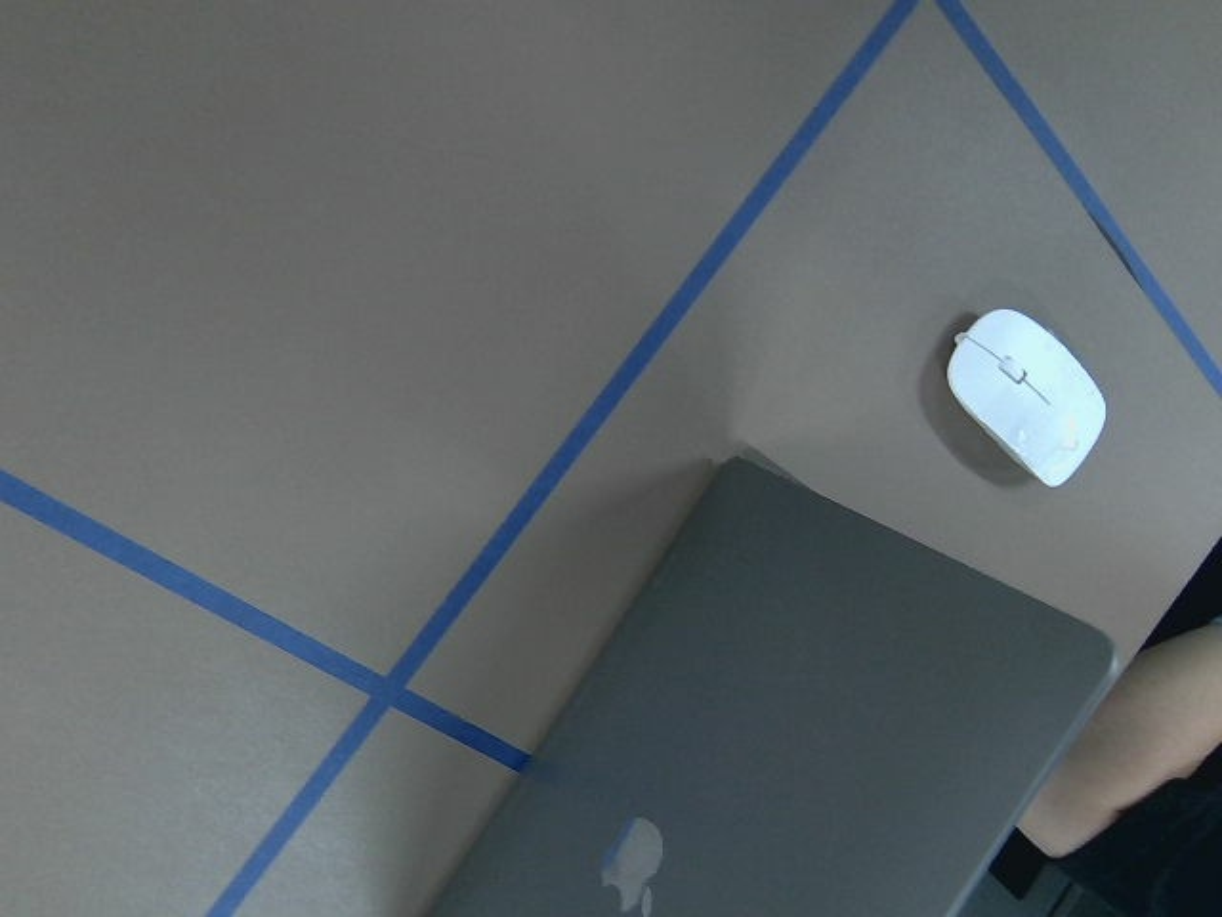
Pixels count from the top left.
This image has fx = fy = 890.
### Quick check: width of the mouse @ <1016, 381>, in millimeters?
58 mm

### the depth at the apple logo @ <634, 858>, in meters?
0.333 m

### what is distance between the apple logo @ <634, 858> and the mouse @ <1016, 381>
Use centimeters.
29.4 cm

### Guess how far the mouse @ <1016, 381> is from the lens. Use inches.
17.5 in

